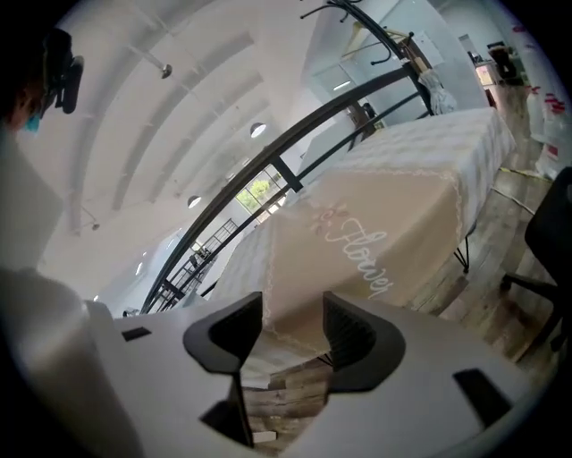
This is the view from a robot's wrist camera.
The z-distance from the camera to the spot at 332,106 is 55.3 cm.
The estimated depth of the spot at 323,260 from the camera is 18.5 cm.
The direct distance between the spot at 398,156 and the spot at 207,119 works out to 471.3 cm.
The camera sees the spot at 231,106 at a depth of 304.3 cm.
Measured from the camera, the spot at 207,119 is 292.0 cm away.
For the spot at 281,251 versus the spot at 175,150, closer to the camera is the spot at 281,251.
